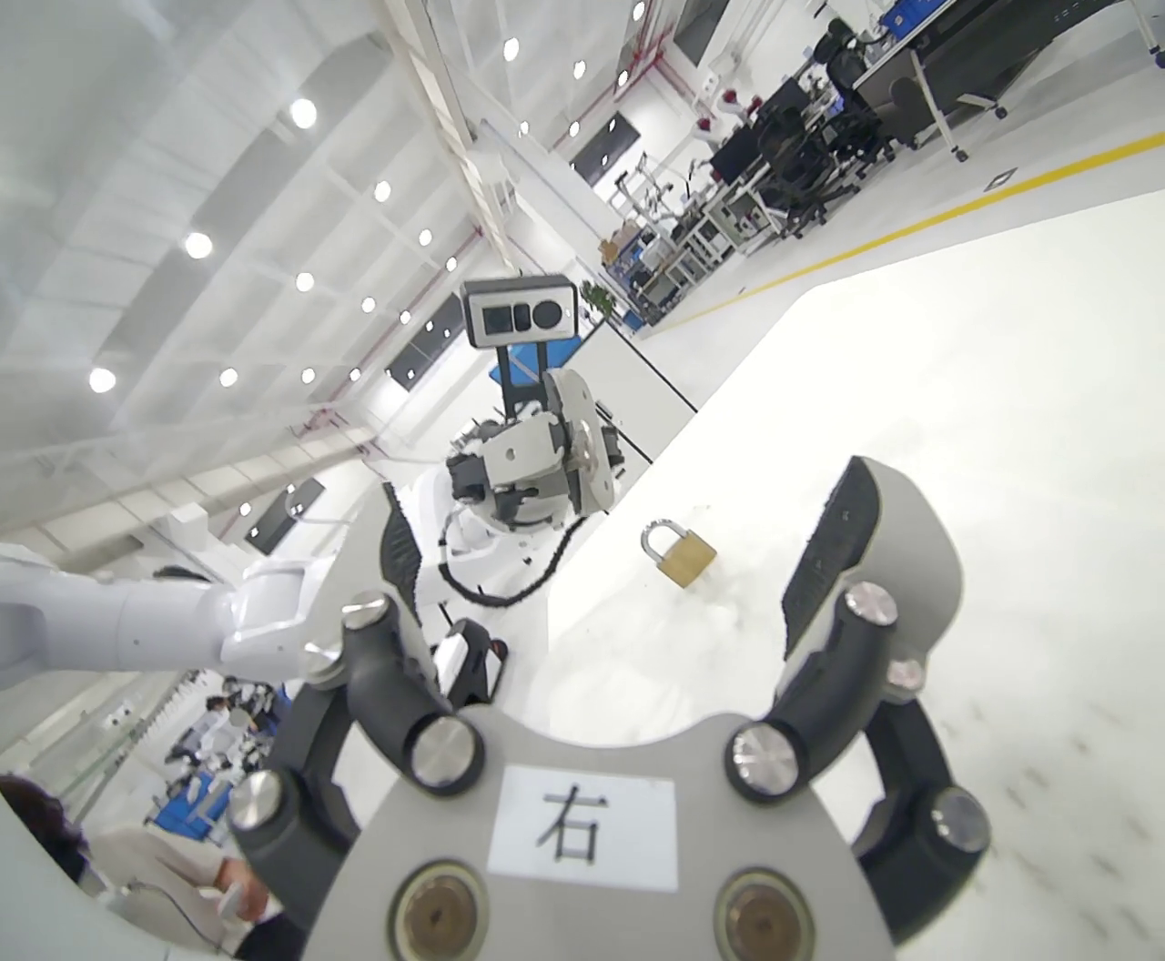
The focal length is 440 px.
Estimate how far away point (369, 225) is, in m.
4.78
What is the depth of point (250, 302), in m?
4.17
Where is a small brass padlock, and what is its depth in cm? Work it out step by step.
Position in the image: (689, 555)
Edge pixels: (658, 569), (689, 532)
Size in the image = √((689 − 658)² + (569 − 532)²) = 48 px
Real size ≈ 4.3 cm
Depth = focal length × real size ÷ size in the image = 440 × 4.3 ÷ 48 = 39.4 cm
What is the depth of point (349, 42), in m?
2.95
